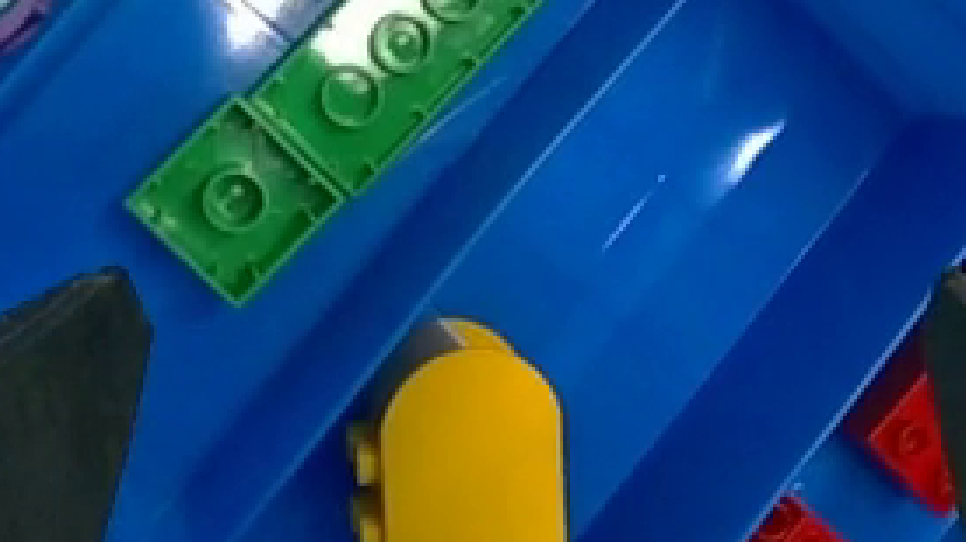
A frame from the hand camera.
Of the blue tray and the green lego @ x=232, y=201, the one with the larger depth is the blue tray.
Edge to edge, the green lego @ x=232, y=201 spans 3.2 cm.
